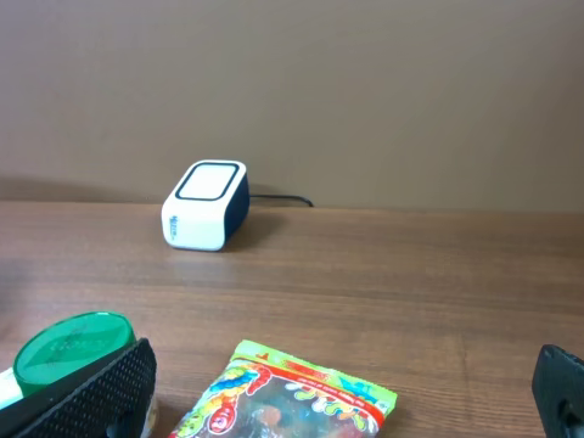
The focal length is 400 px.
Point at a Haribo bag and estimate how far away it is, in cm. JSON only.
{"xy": [287, 402], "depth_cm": 26.1}
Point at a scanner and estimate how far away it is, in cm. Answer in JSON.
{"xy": [207, 203], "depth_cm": 50.6}
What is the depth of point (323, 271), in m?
0.47
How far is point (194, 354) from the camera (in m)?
0.35
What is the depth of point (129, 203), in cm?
67.0
